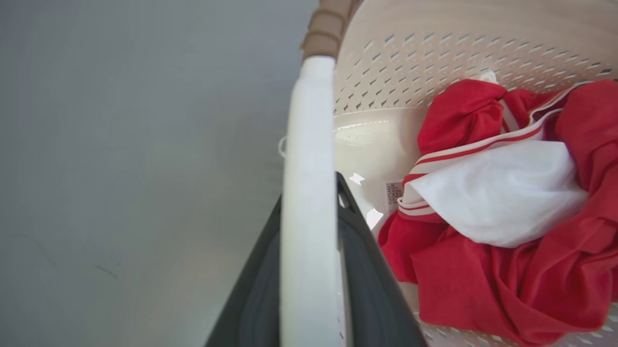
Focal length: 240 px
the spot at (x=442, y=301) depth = 15 centimeters
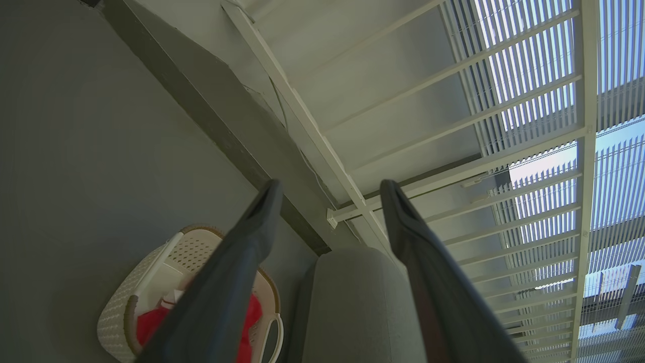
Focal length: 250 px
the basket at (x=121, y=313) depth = 31 centimeters
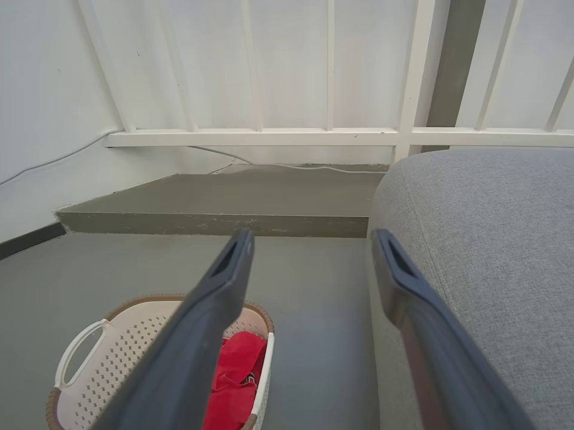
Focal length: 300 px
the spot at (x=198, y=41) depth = 89 centimeters
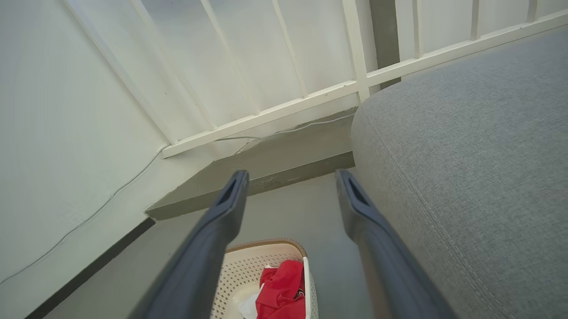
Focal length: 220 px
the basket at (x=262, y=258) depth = 54 centimeters
